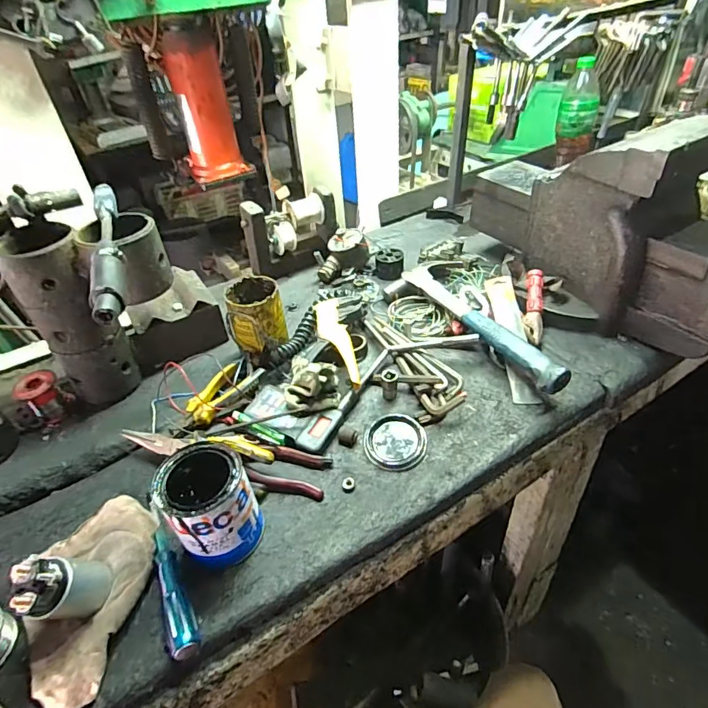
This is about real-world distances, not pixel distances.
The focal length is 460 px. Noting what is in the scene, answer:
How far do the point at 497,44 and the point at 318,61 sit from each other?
0.52 meters

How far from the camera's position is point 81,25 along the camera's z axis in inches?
25.47

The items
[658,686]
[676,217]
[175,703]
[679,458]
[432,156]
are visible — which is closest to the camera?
[175,703]

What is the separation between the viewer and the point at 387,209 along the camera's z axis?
1030 millimetres

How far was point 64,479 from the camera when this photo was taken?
0.58 meters

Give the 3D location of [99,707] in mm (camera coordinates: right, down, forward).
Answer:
(-218, 303, 385)

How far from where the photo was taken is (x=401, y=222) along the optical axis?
41.15 inches

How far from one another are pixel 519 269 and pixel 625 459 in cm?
88.0

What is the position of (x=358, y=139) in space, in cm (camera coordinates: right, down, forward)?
(1.0, -47.9, 103.1)

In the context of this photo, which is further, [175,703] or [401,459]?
[401,459]

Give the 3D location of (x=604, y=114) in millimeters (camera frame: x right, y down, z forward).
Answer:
(585, -559, 1077)

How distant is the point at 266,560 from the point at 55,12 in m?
0.77

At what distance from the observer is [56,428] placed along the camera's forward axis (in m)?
0.62

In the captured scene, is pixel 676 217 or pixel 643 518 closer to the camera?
pixel 676 217

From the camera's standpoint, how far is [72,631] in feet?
1.41

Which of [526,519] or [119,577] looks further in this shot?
[526,519]

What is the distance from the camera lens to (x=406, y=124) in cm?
121.2

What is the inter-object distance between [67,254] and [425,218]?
0.74m

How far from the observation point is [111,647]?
0.42 meters

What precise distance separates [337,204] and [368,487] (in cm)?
107.3

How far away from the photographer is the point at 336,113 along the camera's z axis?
49.68 inches

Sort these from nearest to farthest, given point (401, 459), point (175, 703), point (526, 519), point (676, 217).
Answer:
point (175, 703) → point (401, 459) → point (676, 217) → point (526, 519)

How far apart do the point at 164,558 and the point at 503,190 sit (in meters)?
0.73
